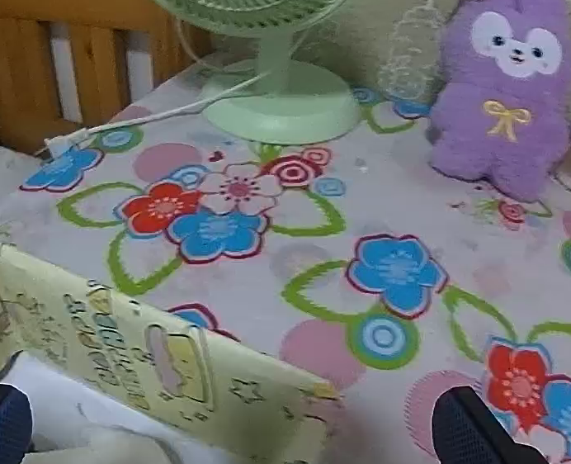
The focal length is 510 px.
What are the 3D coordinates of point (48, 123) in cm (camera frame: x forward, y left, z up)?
(82.9, 42.1, 19.9)

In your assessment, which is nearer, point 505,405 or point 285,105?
point 505,405

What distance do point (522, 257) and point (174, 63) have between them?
48.5 cm

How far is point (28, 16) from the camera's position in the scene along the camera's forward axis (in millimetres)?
683

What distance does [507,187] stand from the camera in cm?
44.9

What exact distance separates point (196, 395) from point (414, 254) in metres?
0.229

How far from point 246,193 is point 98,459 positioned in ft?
0.874

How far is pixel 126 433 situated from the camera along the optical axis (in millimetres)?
213

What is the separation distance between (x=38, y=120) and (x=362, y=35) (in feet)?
1.974

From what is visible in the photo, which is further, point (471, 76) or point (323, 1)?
point (471, 76)

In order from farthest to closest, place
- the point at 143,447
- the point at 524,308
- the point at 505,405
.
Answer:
the point at 524,308 > the point at 505,405 > the point at 143,447

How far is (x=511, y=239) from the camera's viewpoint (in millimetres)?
410

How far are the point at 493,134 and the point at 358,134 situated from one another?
14.0 centimetres

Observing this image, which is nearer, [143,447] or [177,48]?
[143,447]

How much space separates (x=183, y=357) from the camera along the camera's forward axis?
0.656 feet

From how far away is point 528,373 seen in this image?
1.007 ft

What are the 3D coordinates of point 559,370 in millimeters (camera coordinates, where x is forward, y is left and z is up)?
(311, -195, -94)

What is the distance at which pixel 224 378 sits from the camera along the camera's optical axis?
0.197 metres

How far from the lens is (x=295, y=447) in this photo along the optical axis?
0.162 metres

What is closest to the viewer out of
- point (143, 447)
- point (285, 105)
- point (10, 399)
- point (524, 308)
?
point (10, 399)

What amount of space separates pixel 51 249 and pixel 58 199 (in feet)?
0.202

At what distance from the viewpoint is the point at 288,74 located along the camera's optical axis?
551 mm

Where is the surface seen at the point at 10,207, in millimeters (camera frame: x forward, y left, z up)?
(383, 230, 22)
